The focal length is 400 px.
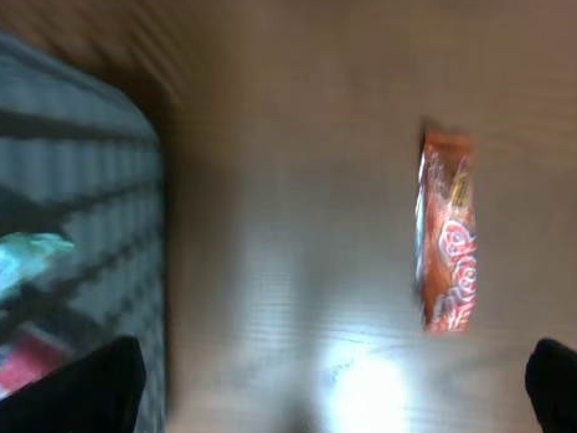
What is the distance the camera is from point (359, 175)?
36.9 centimetres

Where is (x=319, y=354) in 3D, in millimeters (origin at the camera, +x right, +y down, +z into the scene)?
(31, 137, 398)

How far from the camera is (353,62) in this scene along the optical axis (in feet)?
1.163

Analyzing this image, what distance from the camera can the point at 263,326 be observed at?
1.309 ft

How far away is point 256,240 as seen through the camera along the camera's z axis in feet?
1.269

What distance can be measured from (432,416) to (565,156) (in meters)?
0.288

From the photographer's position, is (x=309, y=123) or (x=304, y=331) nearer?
(x=309, y=123)

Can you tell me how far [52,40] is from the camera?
1.234ft

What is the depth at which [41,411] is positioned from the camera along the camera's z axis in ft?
0.233

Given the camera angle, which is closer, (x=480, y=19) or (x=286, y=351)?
(x=480, y=19)

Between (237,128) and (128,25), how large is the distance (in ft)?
0.421

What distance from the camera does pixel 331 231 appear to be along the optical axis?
1.243 ft

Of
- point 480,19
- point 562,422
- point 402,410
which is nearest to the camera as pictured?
point 562,422

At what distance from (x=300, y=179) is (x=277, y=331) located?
5.96 inches

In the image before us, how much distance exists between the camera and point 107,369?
0.294ft

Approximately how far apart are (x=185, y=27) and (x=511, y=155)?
31.6 cm

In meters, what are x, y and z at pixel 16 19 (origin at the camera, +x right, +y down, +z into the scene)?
(-0.234, -0.171, 0.376)

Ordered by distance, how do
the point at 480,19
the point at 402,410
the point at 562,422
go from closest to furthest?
the point at 562,422
the point at 480,19
the point at 402,410

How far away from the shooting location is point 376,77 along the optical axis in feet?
1.163

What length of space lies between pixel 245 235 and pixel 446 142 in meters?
0.206

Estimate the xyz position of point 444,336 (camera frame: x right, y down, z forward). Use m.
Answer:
(0.155, 0.119, 0.383)

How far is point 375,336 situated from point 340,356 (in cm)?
4.0
